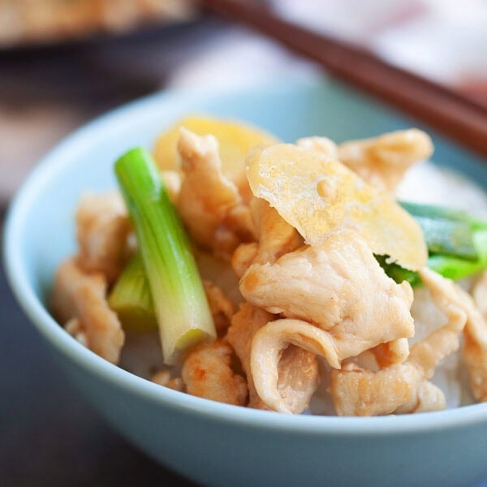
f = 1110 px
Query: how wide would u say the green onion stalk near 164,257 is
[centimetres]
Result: 1.2 cm
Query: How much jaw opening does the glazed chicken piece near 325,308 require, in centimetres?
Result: 3.4 cm
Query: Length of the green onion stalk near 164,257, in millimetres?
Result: 49 mm
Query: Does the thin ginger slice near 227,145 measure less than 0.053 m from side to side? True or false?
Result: True
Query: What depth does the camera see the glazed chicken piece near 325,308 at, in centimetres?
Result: 23.0 cm
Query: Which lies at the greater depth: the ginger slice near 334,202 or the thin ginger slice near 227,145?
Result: The thin ginger slice
